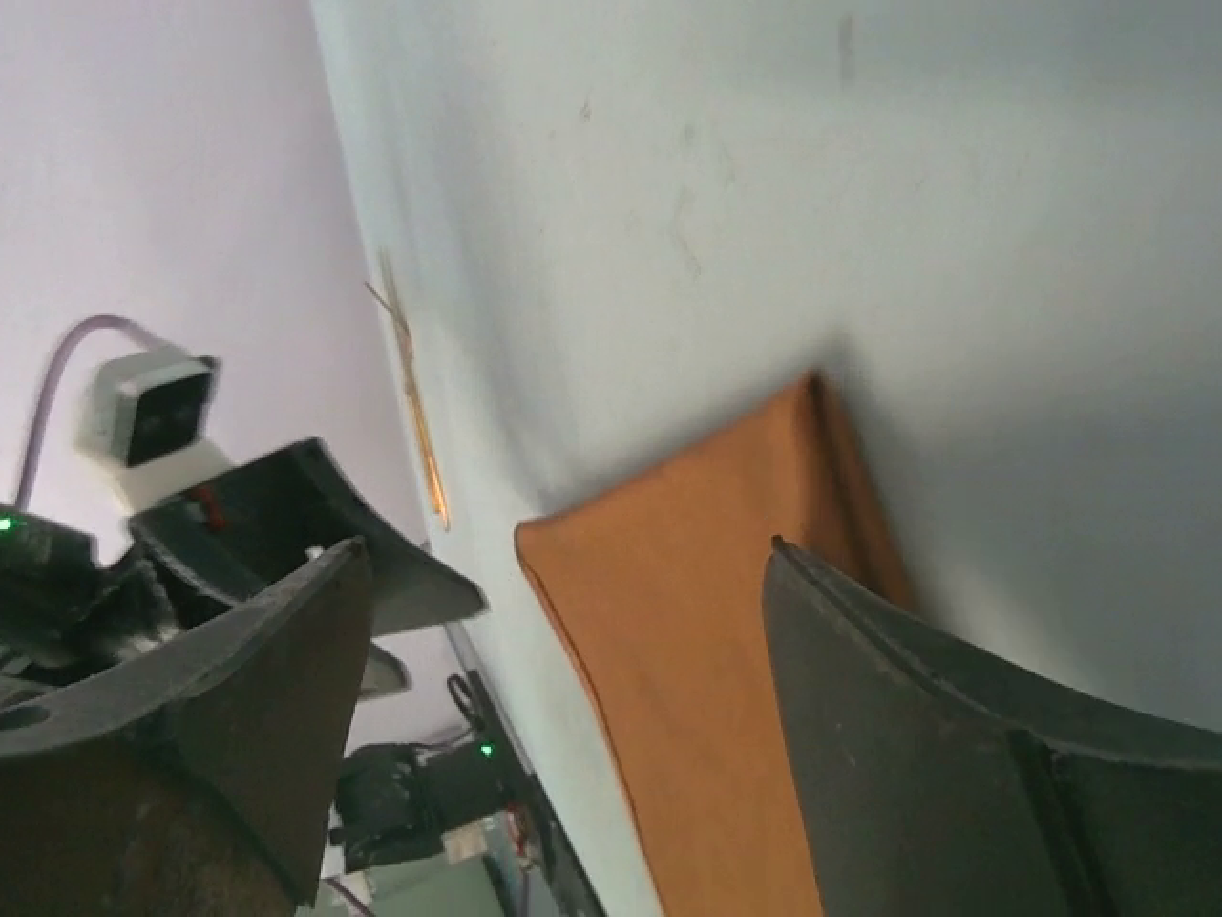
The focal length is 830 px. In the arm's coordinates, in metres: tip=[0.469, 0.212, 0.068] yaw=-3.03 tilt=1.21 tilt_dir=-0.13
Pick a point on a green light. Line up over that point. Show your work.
Green light: pixel (0, 522)
Where the gripper would land: (789, 491)
Offset right in the picture ~ -0.231 m
Offset up in the picture ~ -0.134 m
Picture right, in the arm's axes = (cos(yaw), sin(yaw)) = (cos(-3.03), sin(-3.03)) = (-0.994, -0.111)
Picture up, in the arm's axes = (-sin(yaw), cos(yaw)) = (0.111, -0.994)
Move = offset right * picture right + offset up * picture up = -0.231 * (-0.994, -0.111) + (-0.134) * (0.111, -0.994) = (0.215, 0.159) m
Target = tip + move = (0.469, 0.212) + (0.215, 0.159) = (0.684, 0.371) m
Distance to move = sqrt(0.215**2 + 0.159**2) = 0.267 m
Already lined up (within 0.02 m)? 0.267 >= 0.02, so no
